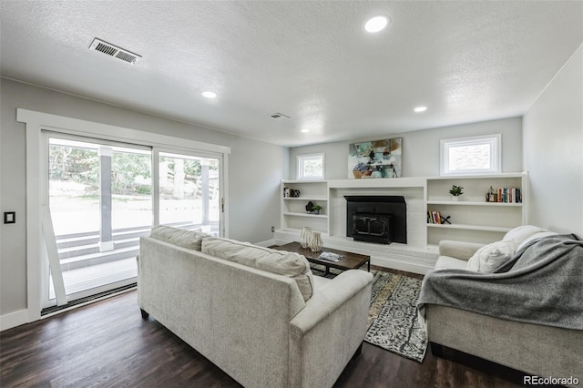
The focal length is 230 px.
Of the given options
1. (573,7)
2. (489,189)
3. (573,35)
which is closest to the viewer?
(573,7)

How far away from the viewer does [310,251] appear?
3.36m

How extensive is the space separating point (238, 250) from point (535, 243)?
7.56ft

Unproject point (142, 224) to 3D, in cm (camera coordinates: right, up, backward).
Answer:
(-217, -45, -342)

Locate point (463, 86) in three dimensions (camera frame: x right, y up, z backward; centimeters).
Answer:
(185, 116, -253)

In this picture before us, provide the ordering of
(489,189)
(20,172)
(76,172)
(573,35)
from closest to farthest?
(573,35) < (20,172) < (76,172) < (489,189)

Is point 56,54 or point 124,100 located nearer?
point 56,54

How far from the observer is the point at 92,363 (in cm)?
182

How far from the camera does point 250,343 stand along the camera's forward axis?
1.44 metres

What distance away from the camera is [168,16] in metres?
1.50

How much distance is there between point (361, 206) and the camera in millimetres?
4758

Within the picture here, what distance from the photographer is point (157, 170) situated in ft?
11.6

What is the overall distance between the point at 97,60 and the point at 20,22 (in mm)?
488

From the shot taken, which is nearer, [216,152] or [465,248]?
[465,248]

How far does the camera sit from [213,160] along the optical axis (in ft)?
14.4

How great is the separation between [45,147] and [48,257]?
1.23m

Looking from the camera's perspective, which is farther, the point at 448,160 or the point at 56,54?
the point at 448,160

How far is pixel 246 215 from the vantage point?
16.3 ft

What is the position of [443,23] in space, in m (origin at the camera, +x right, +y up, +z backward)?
(1.01, 1.14, -1.56)

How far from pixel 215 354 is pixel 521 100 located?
4.29m

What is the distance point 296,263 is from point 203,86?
2.17 m

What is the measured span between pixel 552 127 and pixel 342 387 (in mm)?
3195

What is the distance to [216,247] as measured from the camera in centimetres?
176
